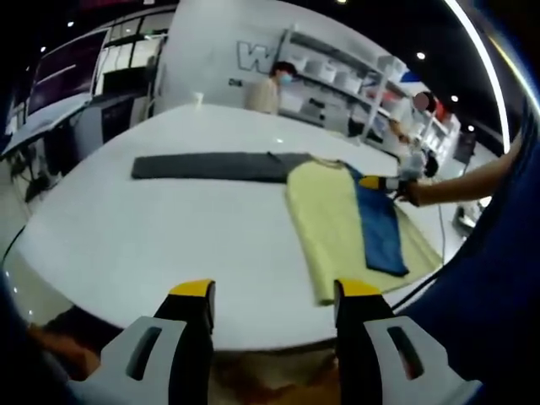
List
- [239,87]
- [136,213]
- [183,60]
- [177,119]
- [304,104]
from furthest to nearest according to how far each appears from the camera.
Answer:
[304,104] → [239,87] → [183,60] → [177,119] → [136,213]

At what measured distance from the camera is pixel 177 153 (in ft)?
1.162

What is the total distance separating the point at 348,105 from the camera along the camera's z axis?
265.1 centimetres

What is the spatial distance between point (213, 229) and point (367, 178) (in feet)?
1.187

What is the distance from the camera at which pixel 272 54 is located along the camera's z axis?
6.639 ft

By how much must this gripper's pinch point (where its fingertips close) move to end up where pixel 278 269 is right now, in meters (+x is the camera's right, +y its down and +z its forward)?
(0.008, 0.026, 0.070)

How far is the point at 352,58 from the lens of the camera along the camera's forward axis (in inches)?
69.22

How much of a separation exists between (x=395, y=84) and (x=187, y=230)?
315.6 cm

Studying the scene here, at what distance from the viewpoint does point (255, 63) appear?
82.35 inches

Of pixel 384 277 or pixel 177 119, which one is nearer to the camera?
pixel 384 277

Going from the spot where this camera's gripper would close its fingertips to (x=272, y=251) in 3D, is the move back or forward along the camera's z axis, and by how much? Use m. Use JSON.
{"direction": "forward", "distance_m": 0.089}

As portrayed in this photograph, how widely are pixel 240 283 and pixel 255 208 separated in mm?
127

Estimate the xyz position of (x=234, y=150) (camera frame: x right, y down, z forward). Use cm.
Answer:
(-9.9, -13.1, 43.4)

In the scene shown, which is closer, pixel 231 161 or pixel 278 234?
pixel 278 234

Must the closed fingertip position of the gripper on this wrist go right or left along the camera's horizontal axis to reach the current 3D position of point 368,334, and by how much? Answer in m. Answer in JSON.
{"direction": "right", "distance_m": 0.038}

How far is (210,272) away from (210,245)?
0.037 m

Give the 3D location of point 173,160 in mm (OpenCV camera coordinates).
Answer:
(-207, -86, 321)

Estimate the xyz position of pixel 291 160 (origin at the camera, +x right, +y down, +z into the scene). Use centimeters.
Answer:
(4.6, -11.0, 46.5)

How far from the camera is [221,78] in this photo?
2107 mm

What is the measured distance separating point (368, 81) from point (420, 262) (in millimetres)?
3420

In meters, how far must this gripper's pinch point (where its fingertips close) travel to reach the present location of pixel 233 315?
0.065

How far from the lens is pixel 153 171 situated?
0.898ft

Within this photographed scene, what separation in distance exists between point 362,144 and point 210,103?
2.216m

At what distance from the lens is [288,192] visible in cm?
32.5

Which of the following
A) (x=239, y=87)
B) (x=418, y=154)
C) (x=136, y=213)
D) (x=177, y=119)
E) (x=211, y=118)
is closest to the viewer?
(x=136, y=213)

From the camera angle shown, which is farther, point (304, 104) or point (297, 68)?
point (304, 104)

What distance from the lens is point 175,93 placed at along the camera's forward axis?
6.404 feet
